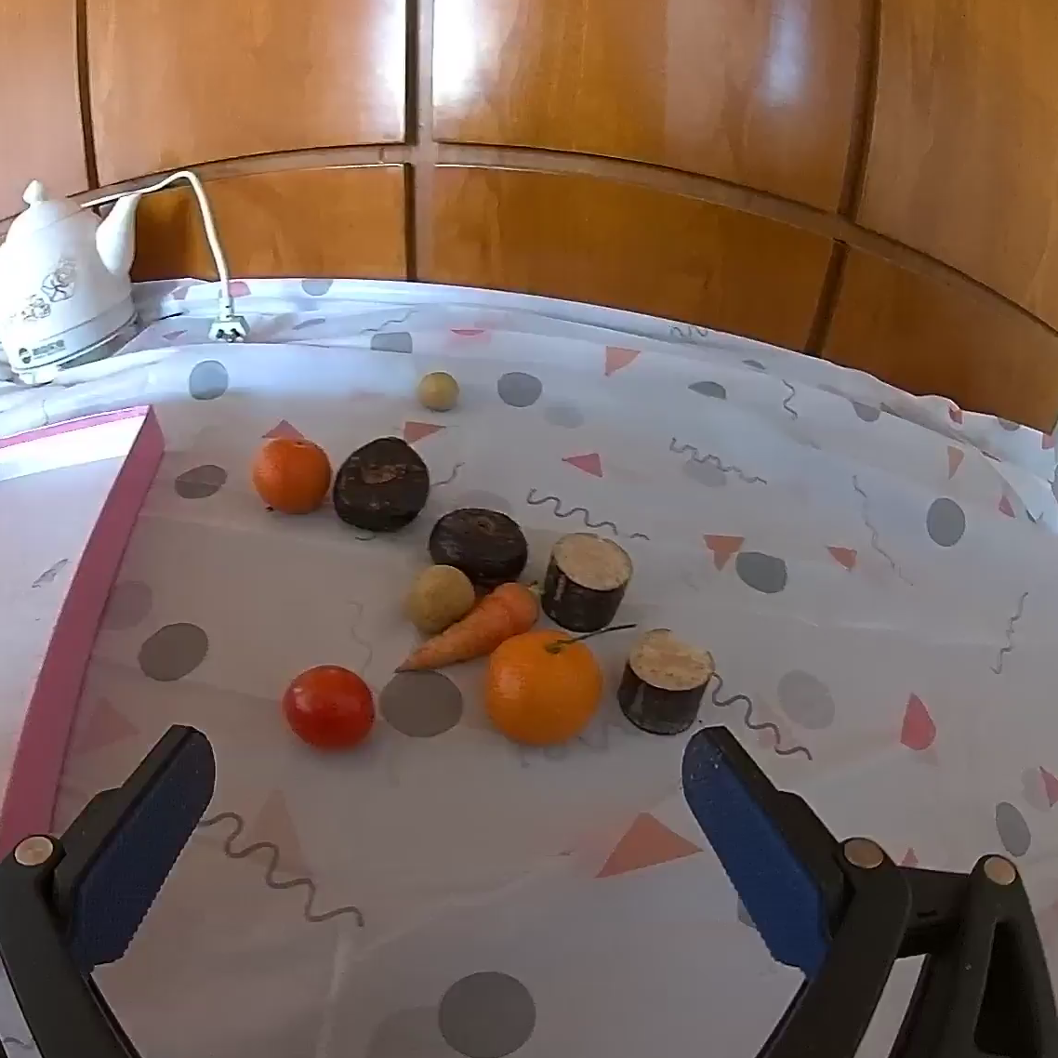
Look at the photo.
A graduated filter darkens the photo progressively toward its top edge. Which of the small yellow fruit at (441,597) or the white electric kettle gets darkened more?
the white electric kettle
Would a small pan to the left move the white electric kettle closer to the edge of the picture?
no
To widen the gap between the white electric kettle and the red tomato at (327,706) by nudging only the red tomato at (327,706), which side of the red tomato at (327,706) do you touch, right or left, in the camera's view?
left
Exchanging the red tomato at (327,706) with the carrot, does the carrot travel toward the image's right or left side?
left
If the carrot gets picked up only if it is not closer to the camera than the white electric kettle, does the carrot get picked up?
no
Suppose a leash fixed at the camera lets a toy go as far as the white electric kettle at most. Could the toy get to the red tomato at (327,706)?
yes
